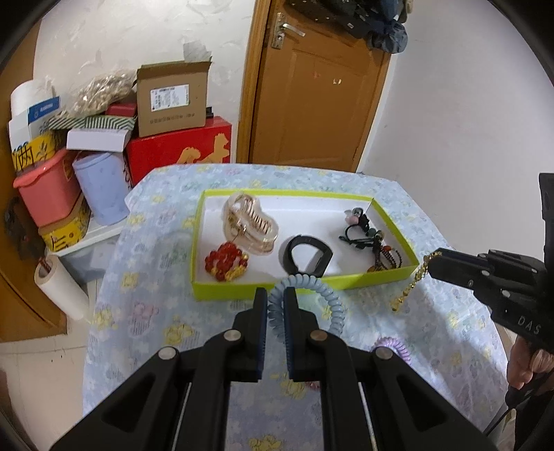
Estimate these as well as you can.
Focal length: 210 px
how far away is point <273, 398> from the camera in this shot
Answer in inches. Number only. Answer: 5.6
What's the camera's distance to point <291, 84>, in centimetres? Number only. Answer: 79.2
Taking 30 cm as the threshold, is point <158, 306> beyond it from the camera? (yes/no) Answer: no
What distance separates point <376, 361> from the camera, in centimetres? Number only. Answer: 6.1
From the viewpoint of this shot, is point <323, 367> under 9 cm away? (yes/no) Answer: yes
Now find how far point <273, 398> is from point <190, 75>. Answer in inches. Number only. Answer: 31.6
